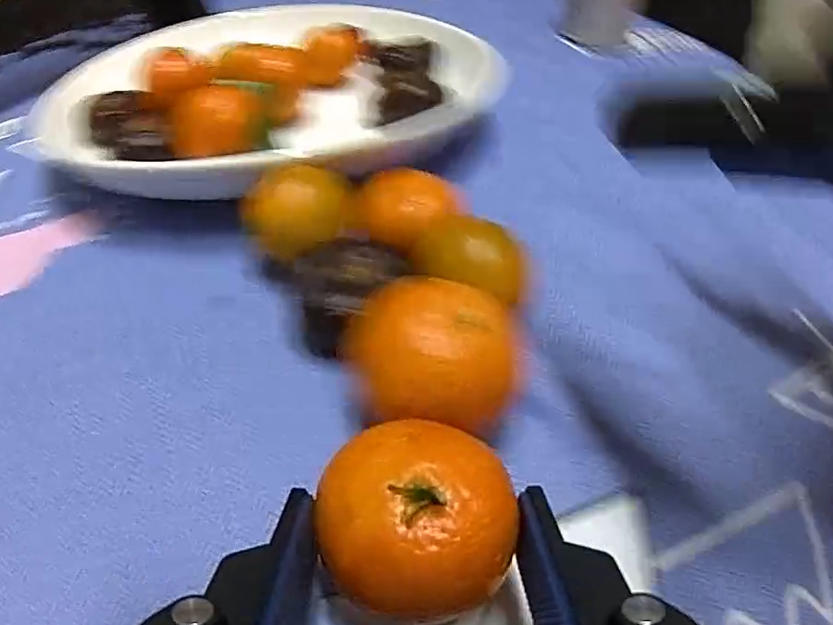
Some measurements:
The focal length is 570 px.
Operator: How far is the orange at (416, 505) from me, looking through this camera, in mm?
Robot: About 102 millimeters.
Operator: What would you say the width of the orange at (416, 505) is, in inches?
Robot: Just about 1.6 inches.
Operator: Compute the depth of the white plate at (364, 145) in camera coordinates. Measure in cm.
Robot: Estimated at 20.4 centimeters.
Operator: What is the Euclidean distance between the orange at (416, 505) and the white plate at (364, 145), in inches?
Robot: About 5.9 inches.
